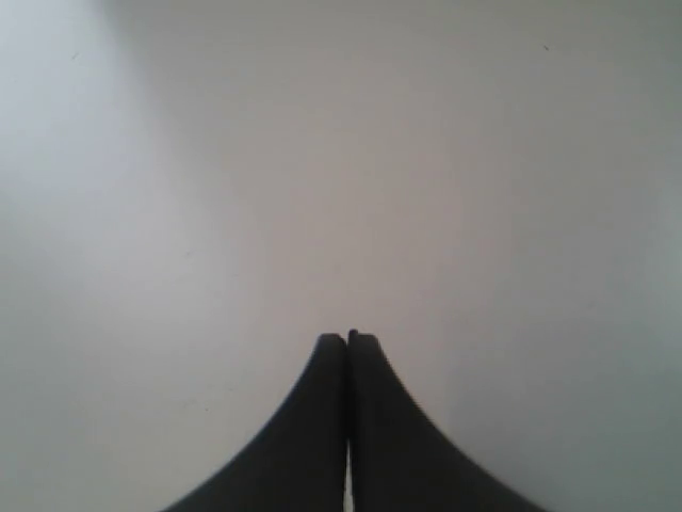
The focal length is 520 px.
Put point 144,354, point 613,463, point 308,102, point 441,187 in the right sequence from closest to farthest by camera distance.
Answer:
point 613,463
point 144,354
point 441,187
point 308,102

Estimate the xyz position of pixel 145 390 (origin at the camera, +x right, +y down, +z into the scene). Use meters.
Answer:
(-0.085, 0.069, 0.231)

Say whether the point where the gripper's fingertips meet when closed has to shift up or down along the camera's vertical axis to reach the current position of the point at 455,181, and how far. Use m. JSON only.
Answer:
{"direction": "up", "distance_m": 0.060}

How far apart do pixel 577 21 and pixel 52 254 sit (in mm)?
382

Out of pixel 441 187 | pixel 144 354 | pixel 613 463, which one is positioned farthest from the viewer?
pixel 441 187

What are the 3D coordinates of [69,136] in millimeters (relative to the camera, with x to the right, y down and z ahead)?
(-182, -65, 359)

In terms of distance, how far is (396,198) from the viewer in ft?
0.957

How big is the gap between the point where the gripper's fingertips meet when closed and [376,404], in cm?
3.5

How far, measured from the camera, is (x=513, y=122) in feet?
1.064

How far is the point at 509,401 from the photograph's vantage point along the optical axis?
213 mm

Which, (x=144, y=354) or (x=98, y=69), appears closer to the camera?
(x=144, y=354)

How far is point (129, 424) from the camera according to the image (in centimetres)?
22.2

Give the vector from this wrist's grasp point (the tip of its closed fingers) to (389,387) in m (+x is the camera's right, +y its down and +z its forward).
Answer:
(0.007, -0.005, -0.029)

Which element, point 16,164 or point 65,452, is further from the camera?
point 16,164

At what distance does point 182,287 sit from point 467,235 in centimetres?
14.8

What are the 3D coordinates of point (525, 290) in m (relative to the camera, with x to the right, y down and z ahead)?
(0.087, 0.027, 0.246)

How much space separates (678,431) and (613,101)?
0.204 m

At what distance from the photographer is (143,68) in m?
0.406

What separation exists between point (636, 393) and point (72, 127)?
365 mm

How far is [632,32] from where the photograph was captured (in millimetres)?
370

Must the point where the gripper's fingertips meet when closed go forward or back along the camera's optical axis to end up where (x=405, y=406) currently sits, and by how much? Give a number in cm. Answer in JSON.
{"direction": "back", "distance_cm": 3.5}

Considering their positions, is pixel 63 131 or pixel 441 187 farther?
pixel 63 131

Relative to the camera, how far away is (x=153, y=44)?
16.91 inches

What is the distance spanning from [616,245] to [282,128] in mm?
206

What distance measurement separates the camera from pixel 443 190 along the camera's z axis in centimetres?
29.3

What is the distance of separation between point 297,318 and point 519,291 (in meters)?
0.105

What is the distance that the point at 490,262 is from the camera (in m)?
0.258
